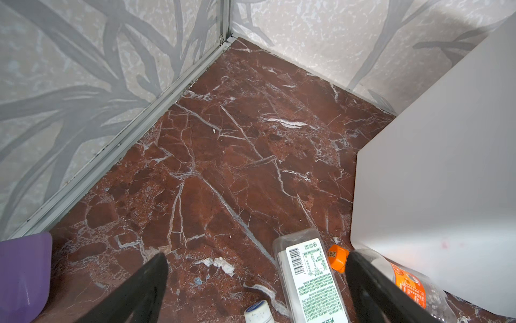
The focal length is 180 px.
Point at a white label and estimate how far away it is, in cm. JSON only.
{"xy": [316, 288], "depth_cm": 22.7}
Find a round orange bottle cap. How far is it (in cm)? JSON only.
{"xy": [337, 253], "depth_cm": 24.9}
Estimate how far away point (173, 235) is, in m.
0.258
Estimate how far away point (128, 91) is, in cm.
34.2
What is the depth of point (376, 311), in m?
0.079
